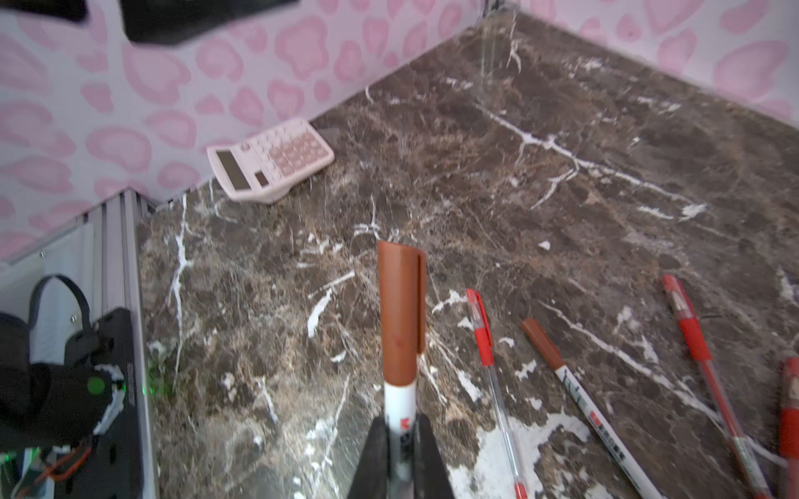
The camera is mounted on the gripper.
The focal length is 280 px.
1. depth of the calculator seen at <269, 160>
Answer in inches.
15.3 in.
2. 8 in wide hole, the calculator seen at <269, 160> pass or not
Yes.
